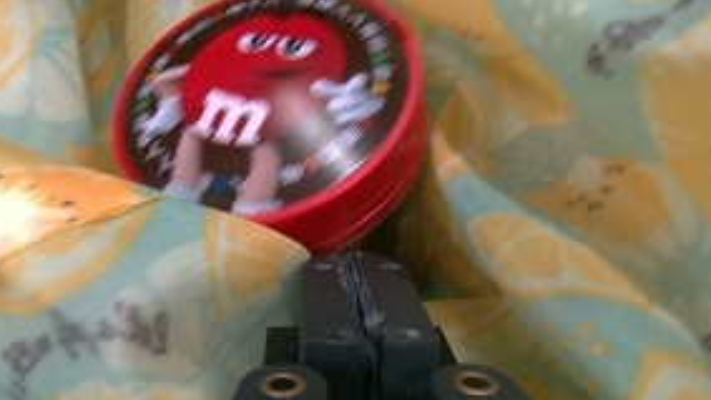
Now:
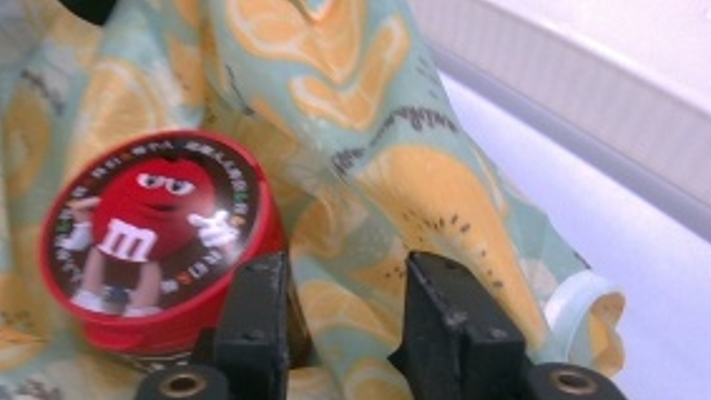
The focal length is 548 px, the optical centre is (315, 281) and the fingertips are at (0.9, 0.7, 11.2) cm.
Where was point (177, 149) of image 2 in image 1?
[289, 3]
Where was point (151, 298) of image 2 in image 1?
[268, 189]
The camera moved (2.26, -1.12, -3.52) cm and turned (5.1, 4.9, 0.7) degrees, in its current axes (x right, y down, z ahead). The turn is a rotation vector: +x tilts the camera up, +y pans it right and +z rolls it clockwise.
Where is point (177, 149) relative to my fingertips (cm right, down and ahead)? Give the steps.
Match in image 1: (289, 3)
Lens distortion: small
Corrected for the turn = (289, 3) rotated by (-5.1, -4.9, -0.7) degrees = (241, 61)
Parallax in y = 61 − 149 = -88 px
Pixels from centre = 61 − 281 = -220 px
Depth = (focal length × move down − pixels from centre × move ahead) ÷ parallax = (548 × (-1.12) − (-220) × (-3.52)) ÷ (-88) = (-613.76 − 774.4) ÷ (-88) = -1388.16 ÷ (-88) = 15.8 cm
Right of the camera = (x − centre x) × depth ÷ focal length = (177 − 315) × 15.8 ÷ 548 = -4.0 cm
Down from the camera = (y − centre y) × depth ÷ focal length = (149 − 281) × 15.8 ÷ 548 = -3.8 cm
From the fingertips = (right, down, depth) − fingertips = (-4.0, -3.8, 15.8) − (0.9, 0.7, 11.2) = (-4.9, -4.5, 4.6) cm
Between the fingers? no
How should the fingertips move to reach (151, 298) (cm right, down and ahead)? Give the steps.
Match in image 1: (268, 189)
Lens distortion: small
Corrected for the turn = (268, 189) rotated by (-5.1, -4.9, -0.7) degrees = (220, 239)
Parallax in x = 220 − 151 = 69 px
Pixels from centre = 220 − 315 = -95 px
Depth = (focal length × move right − pixels from centre × move ahead) ÷ parallax = (548 × 2.26 − (-95) × (-3.52)) ÷ 69 = (1238.48 − 334.4) ÷ 69 = 904.08 ÷ 69 = 13.1 cm
Right of the camera = (x − centre x) × depth ÷ focal length = (151 − 315) × 13.1 ÷ 548 = -3.9 cm
Down from the camera = (y − centre y) × depth ÷ focal length = (298 − 281) × 13.1 ÷ 548 = 0.4 cm
From the fingertips = (right, down, depth) − fingertips = (-3.9, 0.4, 13.1) − (0.9, 0.7, 11.2) = (-4.8, -0.3, 1.9) cm
Between the fingers? no
